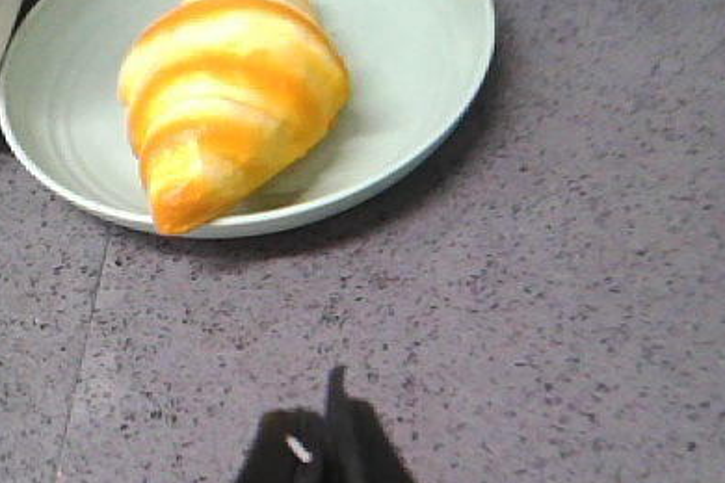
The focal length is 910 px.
- the bread aperture needed (meters): 0.078
